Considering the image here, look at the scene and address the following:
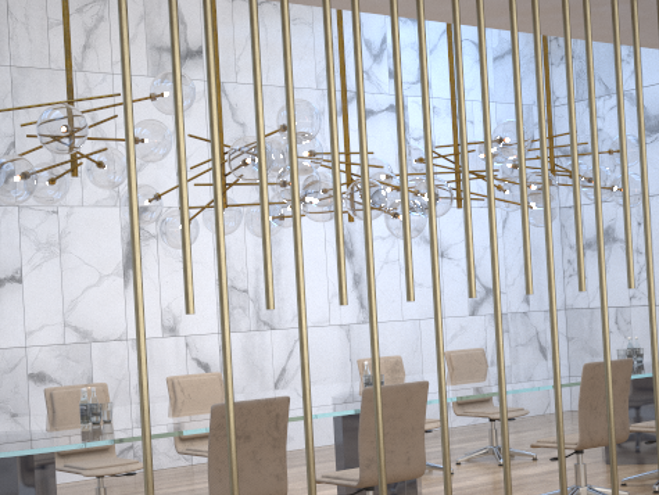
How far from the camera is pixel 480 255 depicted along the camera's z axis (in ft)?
46.9

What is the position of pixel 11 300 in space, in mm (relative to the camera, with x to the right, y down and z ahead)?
(-2800, 467, 10854)

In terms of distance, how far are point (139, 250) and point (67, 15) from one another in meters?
4.90

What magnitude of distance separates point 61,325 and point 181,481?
1.80 m

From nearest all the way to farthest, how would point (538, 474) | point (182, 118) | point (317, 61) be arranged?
point (182, 118)
point (538, 474)
point (317, 61)

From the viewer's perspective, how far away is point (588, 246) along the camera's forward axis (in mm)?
14791

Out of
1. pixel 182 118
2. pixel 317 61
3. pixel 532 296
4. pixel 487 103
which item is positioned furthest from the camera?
pixel 532 296

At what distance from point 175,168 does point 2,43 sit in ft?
6.56

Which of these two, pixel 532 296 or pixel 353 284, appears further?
pixel 532 296

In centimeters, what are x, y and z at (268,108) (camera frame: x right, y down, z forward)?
(-62, -142, 1266)

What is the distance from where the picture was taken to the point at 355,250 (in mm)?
13200

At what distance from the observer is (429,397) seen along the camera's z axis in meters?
7.94

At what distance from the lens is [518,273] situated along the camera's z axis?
14.7 metres

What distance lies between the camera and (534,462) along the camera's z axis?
418 inches

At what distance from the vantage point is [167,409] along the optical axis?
815 cm

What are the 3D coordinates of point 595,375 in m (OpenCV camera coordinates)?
(1.76, 0.84, 8.10)

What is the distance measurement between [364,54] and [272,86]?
4.27 feet

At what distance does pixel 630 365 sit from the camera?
27.2ft

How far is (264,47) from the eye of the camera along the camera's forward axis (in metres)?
12.7

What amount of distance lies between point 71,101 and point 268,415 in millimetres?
2361

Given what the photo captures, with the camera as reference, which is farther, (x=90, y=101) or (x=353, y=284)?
(x=353, y=284)

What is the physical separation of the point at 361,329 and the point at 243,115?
261cm
